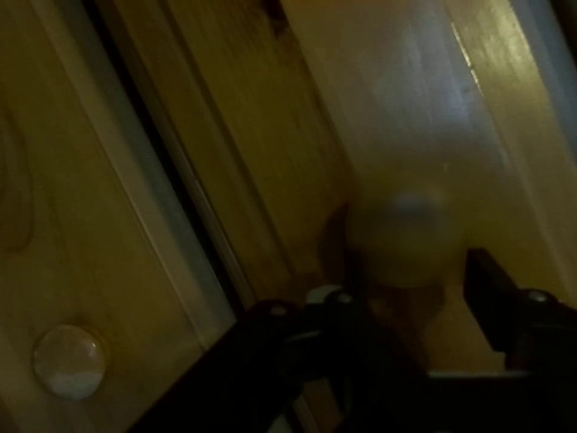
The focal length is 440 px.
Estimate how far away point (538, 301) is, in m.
0.12
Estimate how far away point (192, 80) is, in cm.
23.1
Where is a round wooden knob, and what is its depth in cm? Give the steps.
Position in the image: (68, 356)
Edge pixels: (36, 344), (101, 379)
Apparent size = √((101 - 36)² + (379 - 344)²) = 74 px
True size ≈ 4.2 cm
Distance from the camera = focal length × true size / apparent size = 440 × 4.2 / 74 = 25.0 cm
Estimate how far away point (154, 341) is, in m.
0.26
